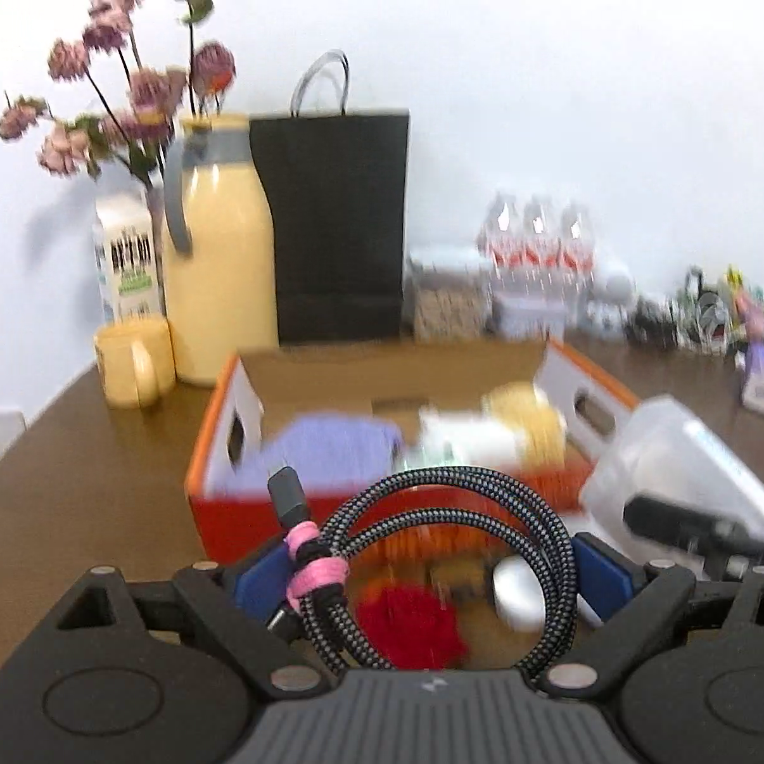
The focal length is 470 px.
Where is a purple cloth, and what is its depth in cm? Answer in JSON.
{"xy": [335, 453], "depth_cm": 33.7}
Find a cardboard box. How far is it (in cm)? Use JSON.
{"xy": [261, 393], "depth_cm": 44.1}
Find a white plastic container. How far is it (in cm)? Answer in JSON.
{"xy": [662, 453], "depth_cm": 17.9}
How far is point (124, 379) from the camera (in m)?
0.437
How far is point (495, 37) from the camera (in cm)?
55.8
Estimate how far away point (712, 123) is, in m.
0.652
